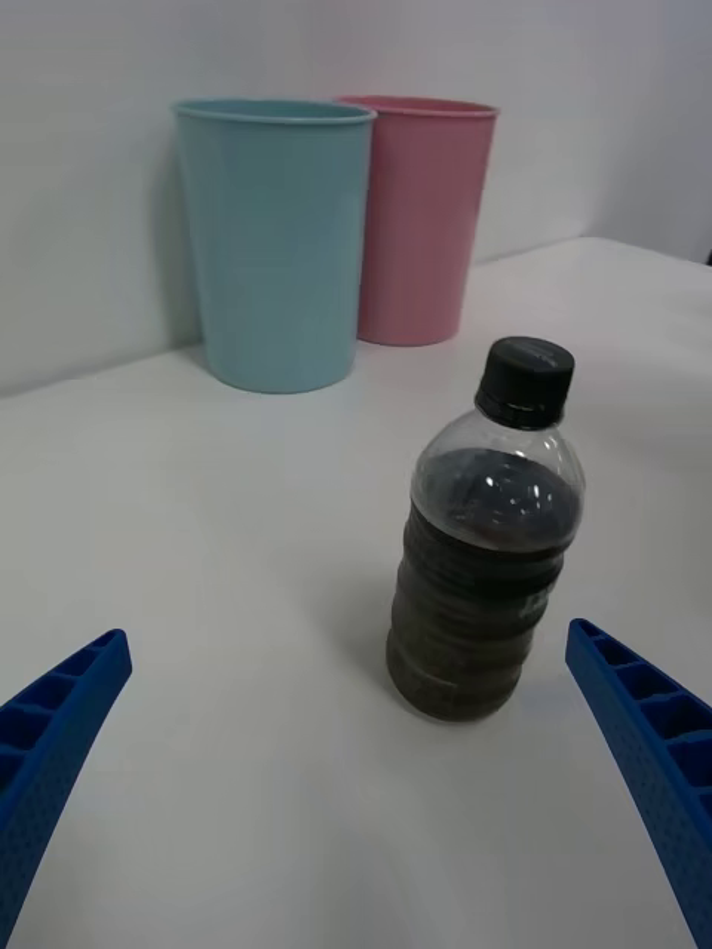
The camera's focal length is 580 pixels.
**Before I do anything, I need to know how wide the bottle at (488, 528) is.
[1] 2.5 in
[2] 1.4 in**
[1]

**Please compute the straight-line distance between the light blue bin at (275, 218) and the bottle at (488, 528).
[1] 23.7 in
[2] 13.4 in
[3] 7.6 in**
[2]

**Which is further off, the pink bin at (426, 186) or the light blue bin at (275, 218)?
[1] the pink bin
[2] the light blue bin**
[1]

